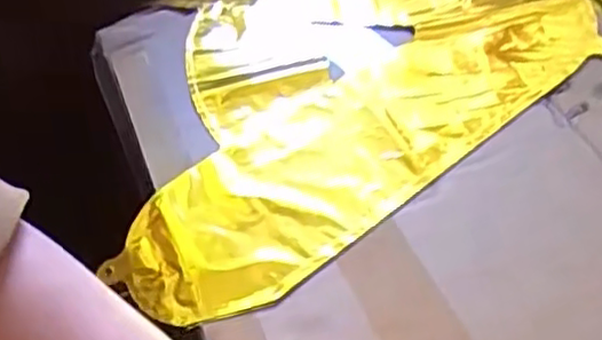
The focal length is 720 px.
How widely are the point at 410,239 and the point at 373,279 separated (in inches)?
1.30

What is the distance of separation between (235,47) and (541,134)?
0.228 m

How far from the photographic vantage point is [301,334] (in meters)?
0.358

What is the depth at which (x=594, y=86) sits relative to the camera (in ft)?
1.539

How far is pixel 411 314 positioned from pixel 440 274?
3.0 cm

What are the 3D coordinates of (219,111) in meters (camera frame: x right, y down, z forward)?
(-0.053, -0.038, 0.478)

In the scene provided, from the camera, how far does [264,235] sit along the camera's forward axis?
16.10 inches

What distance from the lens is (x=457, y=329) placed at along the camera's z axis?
35.2 cm

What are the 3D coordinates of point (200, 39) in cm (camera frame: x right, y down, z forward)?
(-7.3, -9.6, 54.1)

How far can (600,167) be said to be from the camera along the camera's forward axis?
425 millimetres

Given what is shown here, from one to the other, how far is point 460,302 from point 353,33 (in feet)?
0.769

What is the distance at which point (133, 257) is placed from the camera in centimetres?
40.6

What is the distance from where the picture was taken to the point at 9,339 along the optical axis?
0.237 metres

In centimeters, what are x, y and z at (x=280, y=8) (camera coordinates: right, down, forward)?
(-1.5, -12.3, 56.1)

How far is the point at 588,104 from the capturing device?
0.458m

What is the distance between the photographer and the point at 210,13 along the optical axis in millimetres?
565

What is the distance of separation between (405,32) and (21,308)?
365 mm
